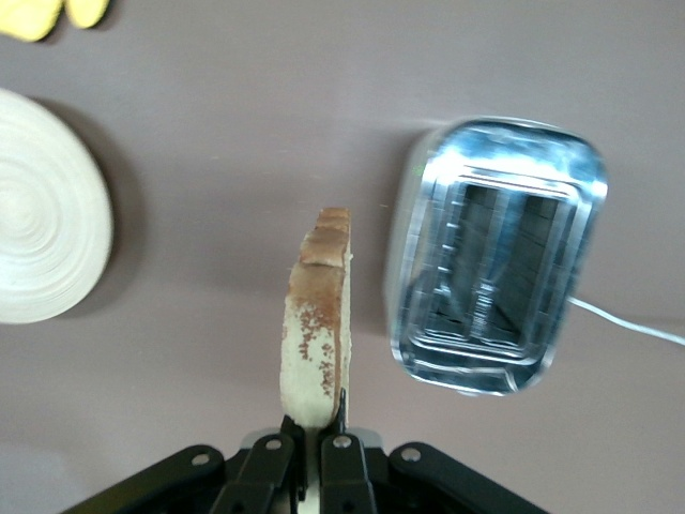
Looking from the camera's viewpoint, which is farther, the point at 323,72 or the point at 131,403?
the point at 131,403

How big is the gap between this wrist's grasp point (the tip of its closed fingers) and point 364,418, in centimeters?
48.7

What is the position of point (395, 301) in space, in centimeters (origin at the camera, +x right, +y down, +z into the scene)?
(4.8, 4.1, 39.4)

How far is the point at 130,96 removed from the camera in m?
0.52

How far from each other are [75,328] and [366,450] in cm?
63.0

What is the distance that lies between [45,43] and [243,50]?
247 mm

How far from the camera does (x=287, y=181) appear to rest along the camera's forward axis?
0.53m

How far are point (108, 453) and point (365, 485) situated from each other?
72.9 cm

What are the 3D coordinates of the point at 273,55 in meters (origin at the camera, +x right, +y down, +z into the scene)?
(-0.086, -0.245, 0.496)

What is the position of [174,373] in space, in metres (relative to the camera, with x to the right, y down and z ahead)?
(-0.252, 0.170, 0.611)

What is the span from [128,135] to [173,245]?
0.498 feet

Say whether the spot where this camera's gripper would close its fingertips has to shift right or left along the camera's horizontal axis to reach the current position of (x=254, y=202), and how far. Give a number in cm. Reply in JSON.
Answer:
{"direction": "left", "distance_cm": 10.8}

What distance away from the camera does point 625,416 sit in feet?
1.95

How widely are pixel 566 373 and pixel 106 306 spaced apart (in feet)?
2.18

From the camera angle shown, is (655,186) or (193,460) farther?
(655,186)

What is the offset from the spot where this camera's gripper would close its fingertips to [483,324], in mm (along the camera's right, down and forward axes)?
(139, 2, 221)

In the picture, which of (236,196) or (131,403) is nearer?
(236,196)

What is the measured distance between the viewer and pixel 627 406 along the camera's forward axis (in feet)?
1.94

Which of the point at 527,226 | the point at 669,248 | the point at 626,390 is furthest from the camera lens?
the point at 626,390

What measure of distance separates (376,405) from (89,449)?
46.5 cm

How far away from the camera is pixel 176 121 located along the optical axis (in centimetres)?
52.1

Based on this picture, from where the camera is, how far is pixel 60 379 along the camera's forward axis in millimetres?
625

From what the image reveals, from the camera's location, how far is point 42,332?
60.7 centimetres

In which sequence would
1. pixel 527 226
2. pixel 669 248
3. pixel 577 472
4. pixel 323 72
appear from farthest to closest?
pixel 577 472, pixel 669 248, pixel 323 72, pixel 527 226

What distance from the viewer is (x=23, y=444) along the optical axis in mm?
659

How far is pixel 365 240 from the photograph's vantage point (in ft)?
1.79

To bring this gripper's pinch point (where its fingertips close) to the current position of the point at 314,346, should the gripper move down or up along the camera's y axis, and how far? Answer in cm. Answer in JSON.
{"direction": "up", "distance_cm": 3.4}
